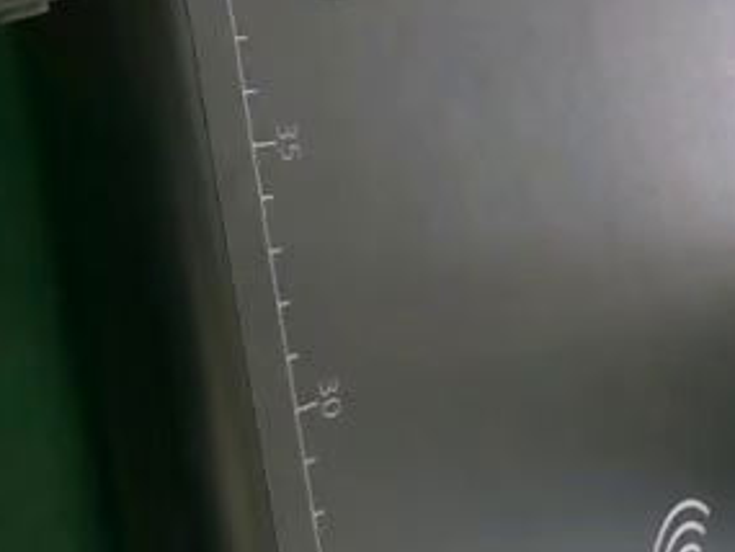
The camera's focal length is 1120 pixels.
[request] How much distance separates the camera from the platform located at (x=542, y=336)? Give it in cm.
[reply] Close to 27.0 cm.
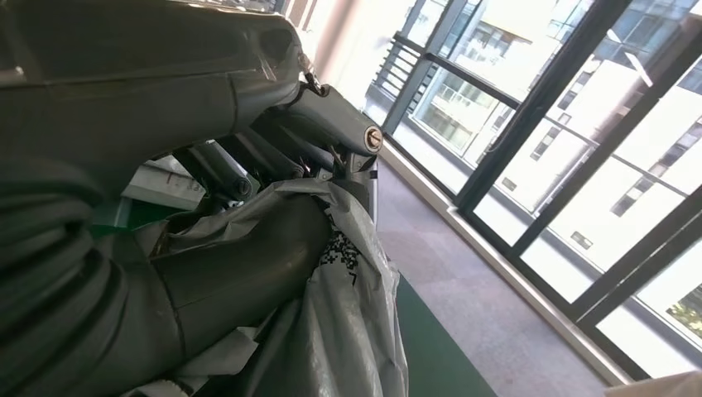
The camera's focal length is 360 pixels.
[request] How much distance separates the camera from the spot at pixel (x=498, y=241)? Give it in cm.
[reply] Close to 309.8 cm.
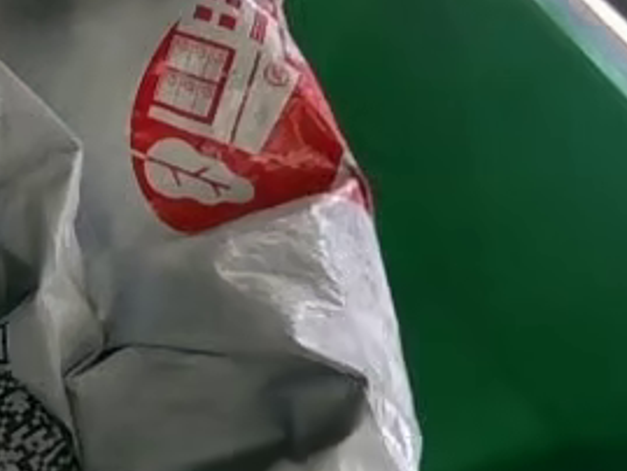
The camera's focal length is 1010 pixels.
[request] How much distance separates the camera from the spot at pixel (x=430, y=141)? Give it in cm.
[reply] Close to 43.5 cm.
